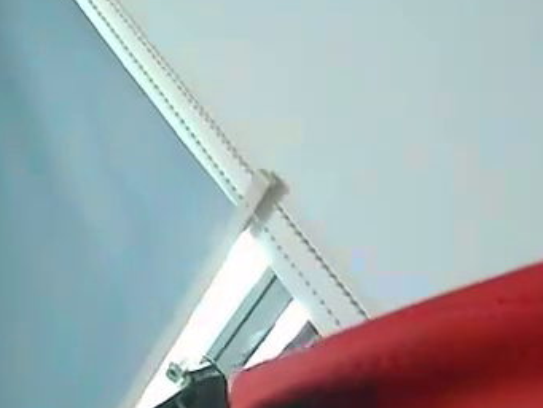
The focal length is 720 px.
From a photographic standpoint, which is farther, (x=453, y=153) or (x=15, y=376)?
(x=15, y=376)

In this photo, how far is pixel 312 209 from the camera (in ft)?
1.777

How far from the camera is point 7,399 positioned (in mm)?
1019

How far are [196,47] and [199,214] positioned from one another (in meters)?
0.157

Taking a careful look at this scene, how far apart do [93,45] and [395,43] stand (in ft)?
1.450

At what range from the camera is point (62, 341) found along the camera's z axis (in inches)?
35.58

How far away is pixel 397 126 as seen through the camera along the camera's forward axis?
0.493 metres

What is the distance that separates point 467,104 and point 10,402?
82.3cm

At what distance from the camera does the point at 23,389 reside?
0.986 metres

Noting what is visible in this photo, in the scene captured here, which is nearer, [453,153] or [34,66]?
[453,153]

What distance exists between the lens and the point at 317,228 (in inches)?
21.21

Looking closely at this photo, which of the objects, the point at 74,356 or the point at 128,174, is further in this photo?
the point at 74,356

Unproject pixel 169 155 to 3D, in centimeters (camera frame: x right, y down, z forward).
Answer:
(-10.2, -4.8, 72.8)

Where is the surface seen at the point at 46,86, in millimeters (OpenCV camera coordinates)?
(-278, -144, 912)

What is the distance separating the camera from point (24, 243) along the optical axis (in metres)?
0.970

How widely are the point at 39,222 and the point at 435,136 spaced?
62.3 cm

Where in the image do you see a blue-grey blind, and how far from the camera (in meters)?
[7, 289], 1.014 meters

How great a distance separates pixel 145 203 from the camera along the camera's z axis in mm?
764
